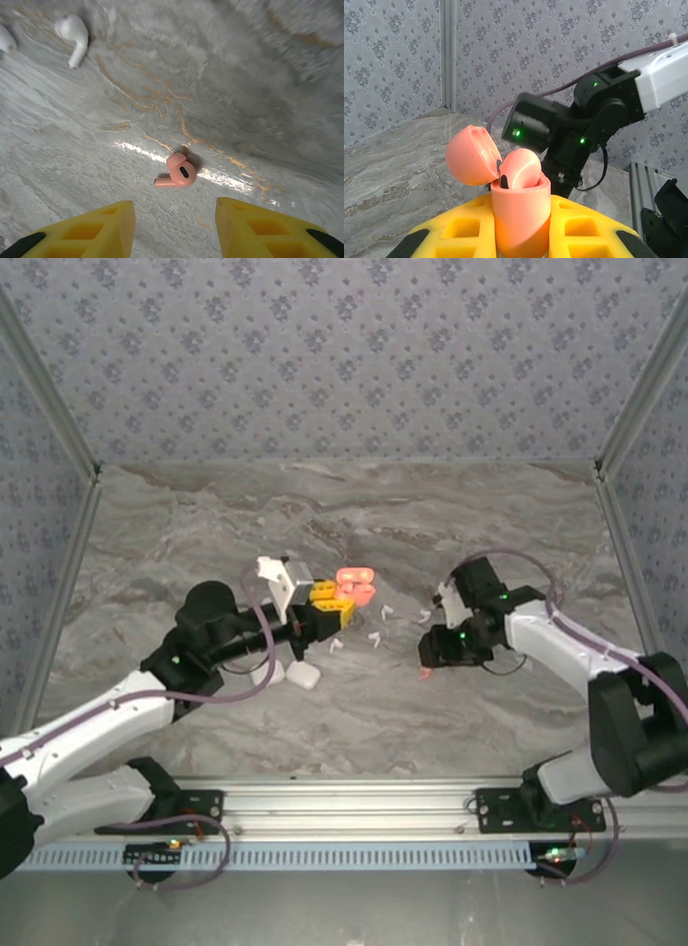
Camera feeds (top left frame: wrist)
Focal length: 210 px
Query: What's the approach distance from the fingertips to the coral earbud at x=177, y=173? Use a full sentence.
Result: The forward offset of the coral earbud at x=177, y=173 from the gripper's fingertips along the approach axis is 31 mm.
